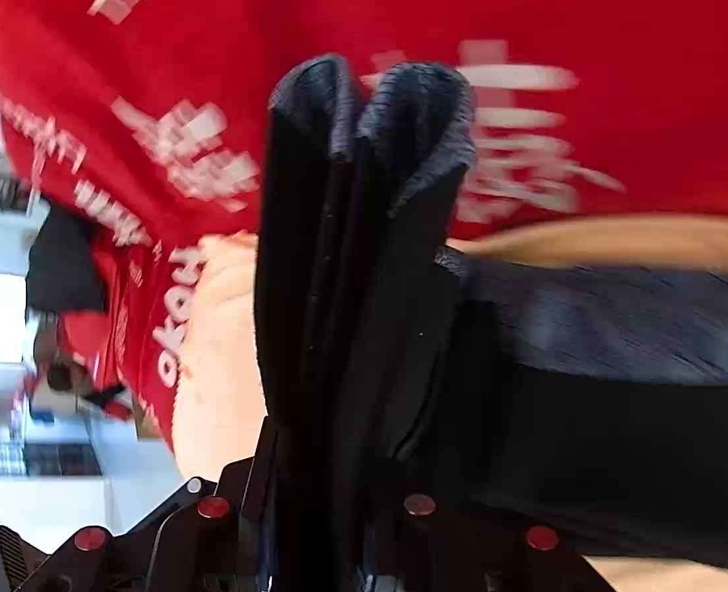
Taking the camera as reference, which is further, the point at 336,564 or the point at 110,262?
the point at 110,262

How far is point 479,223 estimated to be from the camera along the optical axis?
0.322 m

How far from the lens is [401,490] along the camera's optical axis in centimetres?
8.2

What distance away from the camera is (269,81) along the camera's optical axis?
0.283 m

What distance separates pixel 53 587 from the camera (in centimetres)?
4.0

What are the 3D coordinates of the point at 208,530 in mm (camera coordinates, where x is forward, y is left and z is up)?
(64, 28, -44)

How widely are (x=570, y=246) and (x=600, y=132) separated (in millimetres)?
91

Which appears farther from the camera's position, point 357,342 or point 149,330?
point 149,330

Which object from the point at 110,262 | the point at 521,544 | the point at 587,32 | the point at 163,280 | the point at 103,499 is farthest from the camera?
the point at 103,499

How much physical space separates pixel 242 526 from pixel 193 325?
69.5cm

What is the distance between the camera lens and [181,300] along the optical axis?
77.5 centimetres

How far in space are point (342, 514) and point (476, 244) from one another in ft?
0.892

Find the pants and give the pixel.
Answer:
[355,285]

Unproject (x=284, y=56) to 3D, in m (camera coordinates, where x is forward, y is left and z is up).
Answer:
(0.251, 0.051, 0.172)

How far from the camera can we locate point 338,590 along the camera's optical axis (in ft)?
0.252

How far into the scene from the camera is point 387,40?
20.8 centimetres

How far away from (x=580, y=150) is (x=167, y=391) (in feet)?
2.696

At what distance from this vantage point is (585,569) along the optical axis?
0.056 metres
